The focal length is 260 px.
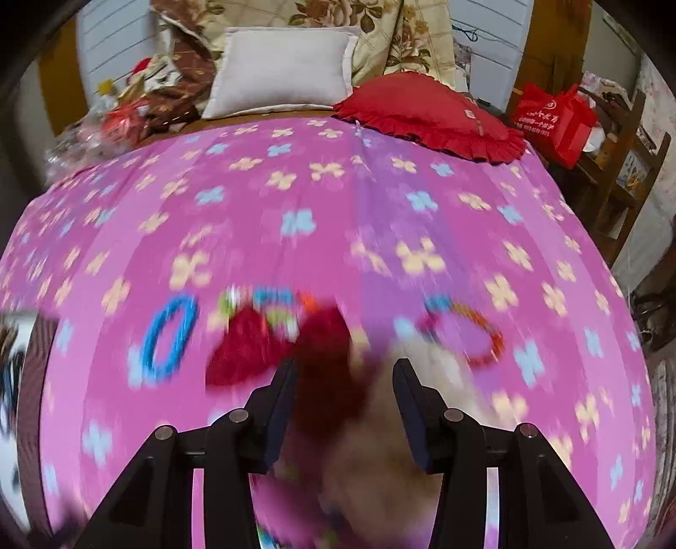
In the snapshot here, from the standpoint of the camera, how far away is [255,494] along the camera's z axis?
12.6cm

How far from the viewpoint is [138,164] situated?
13.51 inches

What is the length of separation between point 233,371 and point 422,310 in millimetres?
151

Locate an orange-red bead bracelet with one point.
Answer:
(482, 334)

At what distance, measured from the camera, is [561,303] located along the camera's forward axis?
0.218m

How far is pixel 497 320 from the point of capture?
7.99 inches

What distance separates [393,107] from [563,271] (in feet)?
1.345

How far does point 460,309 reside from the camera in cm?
20.7

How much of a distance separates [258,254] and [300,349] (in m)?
0.099

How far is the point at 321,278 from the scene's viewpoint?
21.6 cm

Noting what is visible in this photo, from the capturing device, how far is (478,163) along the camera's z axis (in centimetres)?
36.6

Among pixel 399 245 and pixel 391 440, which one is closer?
pixel 391 440

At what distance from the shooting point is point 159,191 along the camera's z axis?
0.286 metres

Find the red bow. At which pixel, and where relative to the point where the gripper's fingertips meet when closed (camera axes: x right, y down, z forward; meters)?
(296, 351), offset (-0.032, 0.000, 0.051)

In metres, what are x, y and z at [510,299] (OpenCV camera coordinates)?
(0.167, 0.001, 0.216)

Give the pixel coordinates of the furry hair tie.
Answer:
[380, 444]

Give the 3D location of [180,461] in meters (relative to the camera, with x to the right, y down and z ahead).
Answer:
(-0.048, 0.049, 0.056)

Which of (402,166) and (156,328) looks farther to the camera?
(402,166)

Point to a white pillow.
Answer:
(283, 70)

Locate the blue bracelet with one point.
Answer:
[169, 336]

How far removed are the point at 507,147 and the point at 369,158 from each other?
305mm
